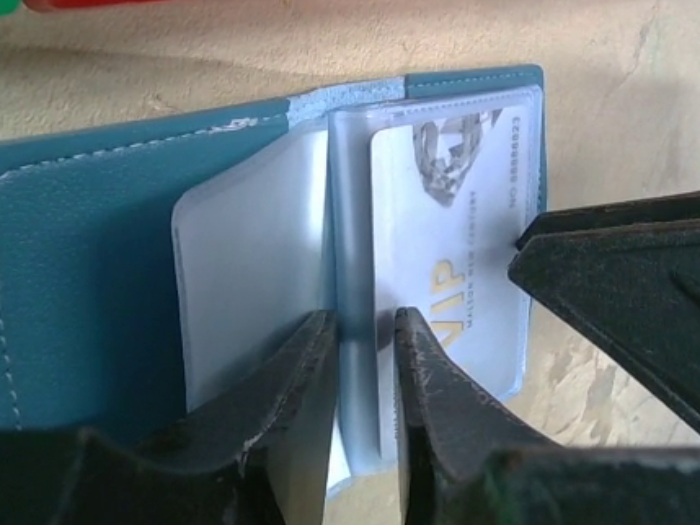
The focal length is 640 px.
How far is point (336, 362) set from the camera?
0.466 feet

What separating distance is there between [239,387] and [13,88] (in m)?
0.058

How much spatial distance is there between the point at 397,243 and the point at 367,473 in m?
0.063

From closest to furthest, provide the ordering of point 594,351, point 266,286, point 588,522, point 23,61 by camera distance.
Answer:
point 588,522, point 23,61, point 266,286, point 594,351

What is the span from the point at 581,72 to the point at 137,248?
0.157 meters

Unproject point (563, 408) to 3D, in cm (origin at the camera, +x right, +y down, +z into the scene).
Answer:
(8.7, 6.0, 25.7)

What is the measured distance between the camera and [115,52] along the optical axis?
10.8 centimetres

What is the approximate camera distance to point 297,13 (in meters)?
0.129

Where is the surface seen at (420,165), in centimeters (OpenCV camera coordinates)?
(1.6, -2.2, 14.4)

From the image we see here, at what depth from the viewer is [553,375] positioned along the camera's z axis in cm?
24.5

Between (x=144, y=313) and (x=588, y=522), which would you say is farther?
(x=144, y=313)

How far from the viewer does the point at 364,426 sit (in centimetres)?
16.1

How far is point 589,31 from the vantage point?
0.200m

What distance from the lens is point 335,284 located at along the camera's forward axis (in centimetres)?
14.7

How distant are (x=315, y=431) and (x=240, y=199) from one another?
4.6 cm

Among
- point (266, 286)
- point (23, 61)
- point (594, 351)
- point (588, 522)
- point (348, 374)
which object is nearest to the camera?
point (588, 522)

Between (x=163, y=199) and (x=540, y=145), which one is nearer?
(x=163, y=199)

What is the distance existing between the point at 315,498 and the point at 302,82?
0.082 meters

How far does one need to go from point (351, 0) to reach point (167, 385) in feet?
0.292

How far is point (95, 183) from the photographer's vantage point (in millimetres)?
106

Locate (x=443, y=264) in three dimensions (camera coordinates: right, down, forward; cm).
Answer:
(2.3, 0.0, 15.8)

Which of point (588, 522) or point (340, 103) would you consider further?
point (340, 103)

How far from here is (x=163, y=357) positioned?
0.410ft
